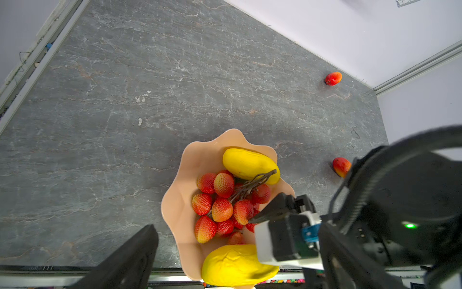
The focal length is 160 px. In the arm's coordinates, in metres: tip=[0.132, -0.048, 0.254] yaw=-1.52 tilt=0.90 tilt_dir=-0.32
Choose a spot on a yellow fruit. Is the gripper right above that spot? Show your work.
Yellow fruit: pixel (246, 164)
Going straight down, the gripper lands at: (179, 217)
Offset right in the image ≈ 0.109 m
Offset up in the image ≈ 0.087 m
Image right, in the arm's axes = (cos(yaw), sin(yaw)) = (cos(-1.52), sin(-1.52)) = (0.051, -0.999)
Image up, in the arm's axes = (-sin(yaw), cos(yaw)) = (0.999, 0.051)
Move = offset right × image right + offset up × image up = 0.109 × (0.051, -0.999) + 0.087 × (0.999, 0.051) = (0.092, -0.104) m
Goal = tip + move = (0.132, -0.048) + (0.092, -0.104) = (0.224, -0.152) m
Length of the move = √(0.092² + (-0.104)²) = 0.139 m
Lined up (within 0.02 m)? 0.139 ≥ 0.02, so no
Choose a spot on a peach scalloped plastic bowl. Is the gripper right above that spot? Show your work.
Peach scalloped plastic bowl: pixel (202, 154)
Going straight down, the gripper lands at: (179, 217)
Offset right in the image ≈ 0.032 m
Offset up in the image ≈ 0.105 m
Image right, in the arm's axes = (cos(yaw), sin(yaw)) = (cos(-1.52), sin(-1.52)) = (0.051, -0.999)
Image up, in the arm's axes = (-sin(yaw), cos(yaw)) = (0.999, 0.051)
Move = offset right × image right + offset up × image up = 0.032 × (0.051, -0.999) + 0.105 × (0.999, 0.051) = (0.107, -0.027) m
Goal = tip + move = (0.132, -0.048) + (0.107, -0.027) = (0.239, -0.075) m
Length of the move = √(0.107² + (-0.027)²) = 0.110 m
Lined up (within 0.02 m)? 0.110 ≥ 0.02, so no
